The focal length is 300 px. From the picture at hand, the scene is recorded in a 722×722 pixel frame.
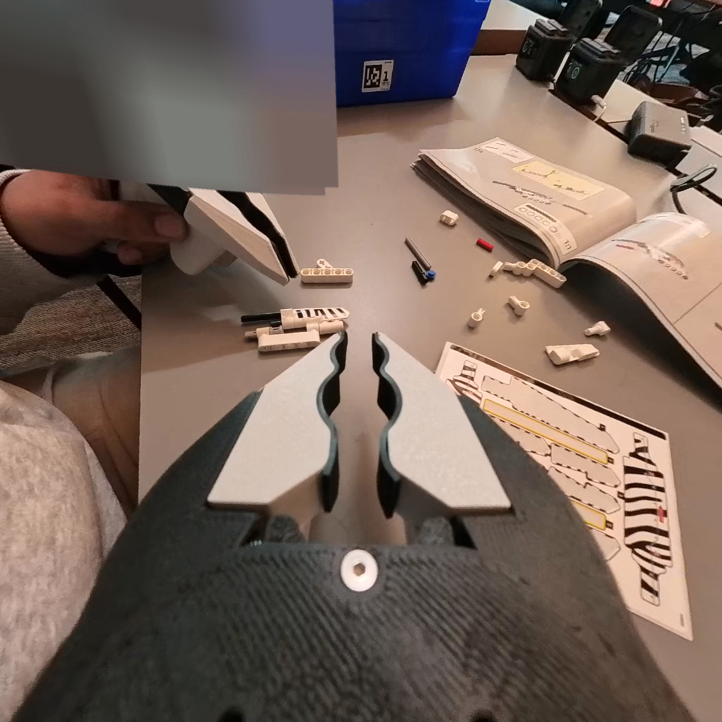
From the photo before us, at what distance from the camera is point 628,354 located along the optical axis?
0.219 meters

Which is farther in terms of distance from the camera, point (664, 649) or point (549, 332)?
point (549, 332)

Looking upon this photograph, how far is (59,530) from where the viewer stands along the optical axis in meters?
0.143

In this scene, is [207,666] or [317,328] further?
[317,328]

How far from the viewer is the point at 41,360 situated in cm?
28.0

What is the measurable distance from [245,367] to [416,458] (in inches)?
5.79

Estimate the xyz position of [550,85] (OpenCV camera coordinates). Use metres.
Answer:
(0.311, -0.451, 0.497)

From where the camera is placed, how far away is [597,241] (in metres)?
0.271

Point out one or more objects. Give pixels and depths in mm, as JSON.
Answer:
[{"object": "white five-hole beam", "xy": [326, 274], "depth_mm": 228}, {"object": "striped sticker sheet", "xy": [586, 469], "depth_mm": 172}, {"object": "open instruction booklet", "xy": [547, 203], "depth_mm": 277}, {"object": "blue bin", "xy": [402, 43], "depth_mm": 359}]

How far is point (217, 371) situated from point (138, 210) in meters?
0.100

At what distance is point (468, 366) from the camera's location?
0.653 ft

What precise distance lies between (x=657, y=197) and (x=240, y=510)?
1.623ft

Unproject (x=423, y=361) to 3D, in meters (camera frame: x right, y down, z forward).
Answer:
(0.042, 0.000, 0.204)

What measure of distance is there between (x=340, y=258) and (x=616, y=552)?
0.252 m

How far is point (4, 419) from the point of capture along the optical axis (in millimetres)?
165

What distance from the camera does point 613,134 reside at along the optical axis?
433 mm

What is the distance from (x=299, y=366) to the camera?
0.107 m

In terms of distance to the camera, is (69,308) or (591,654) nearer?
(591,654)
